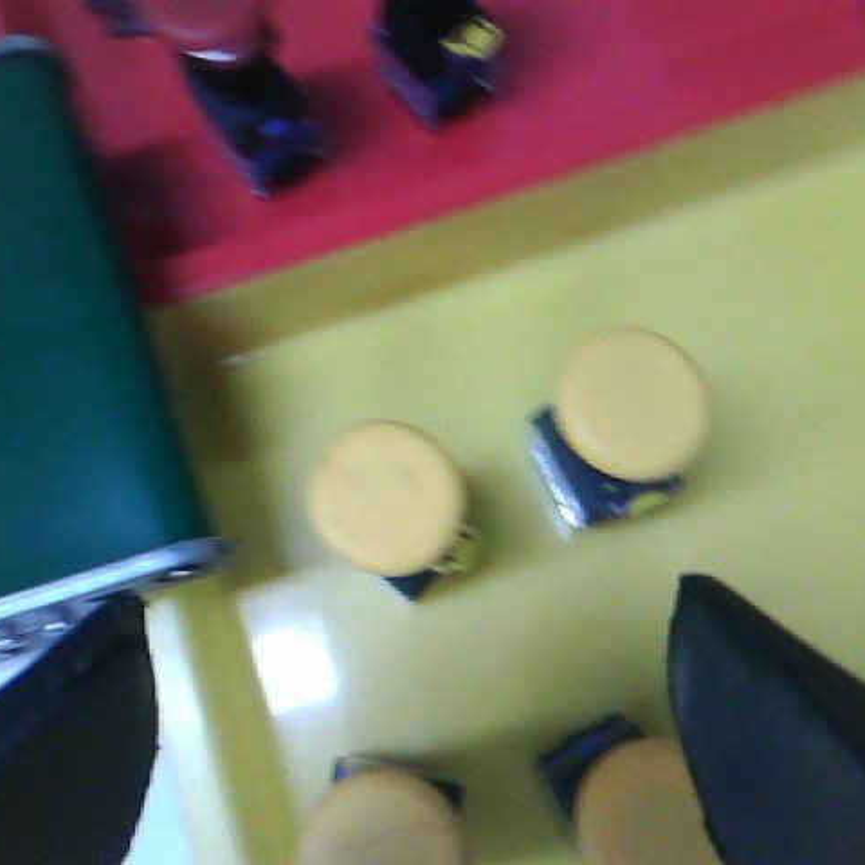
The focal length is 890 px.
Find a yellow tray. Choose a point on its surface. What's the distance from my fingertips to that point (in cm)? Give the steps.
Where the fingertips would meet: at (425, 655), depth ≈ 11.7 cm
Yellow tray: at (799, 242), depth ≈ 31.3 cm
Forward = object depth - fingertip depth = 31.3 - 11.7 = 19.6 cm
Right of the fingertips ≈ 13.5 cm
Down from the fingertips ≈ -9.1 cm
Total distance = √(forward² + right² + down²) = √(19.6² + 13.5² + (-9.1)²) = 25.5 cm
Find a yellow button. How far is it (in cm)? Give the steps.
Pixel: (631, 409)
Opposite edges: (555, 404), (707, 404)
Span in the image = 707 - 555 = 152 px
Actual span ≈ 3.7 cm
Distance from the camera = focal length · actual span / span in the image = 890 · 3.7 / 152 = 21.7 cm
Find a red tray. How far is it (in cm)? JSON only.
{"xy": [602, 76], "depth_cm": 32.8}
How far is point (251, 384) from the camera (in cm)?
30.2
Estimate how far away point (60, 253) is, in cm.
24.2
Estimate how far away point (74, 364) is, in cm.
23.3
